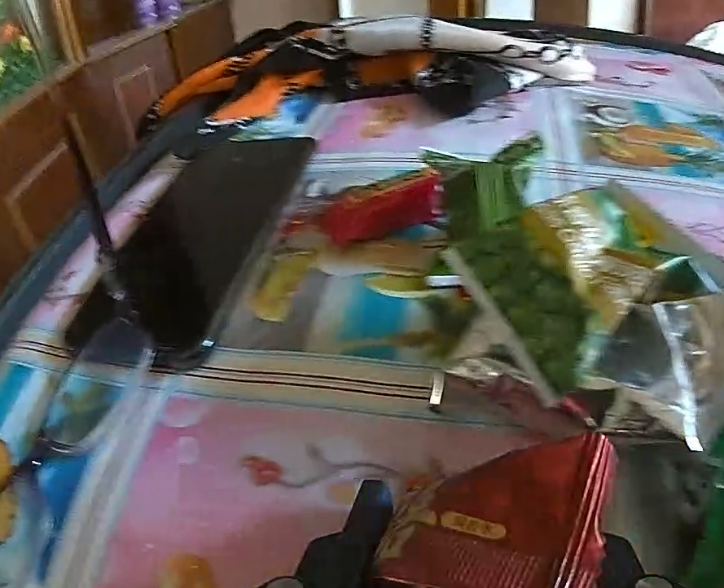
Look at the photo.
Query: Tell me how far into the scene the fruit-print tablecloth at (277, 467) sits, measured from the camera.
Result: The estimated depth of the fruit-print tablecloth at (277, 467) from the camera is 13.9 centimetres.
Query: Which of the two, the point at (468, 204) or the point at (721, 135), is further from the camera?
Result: Depth comparison of the point at (468, 204) and the point at (721, 135): the farther is the point at (721, 135).
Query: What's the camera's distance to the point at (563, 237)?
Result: The point at (563, 237) is at a depth of 11.7 centimetres.
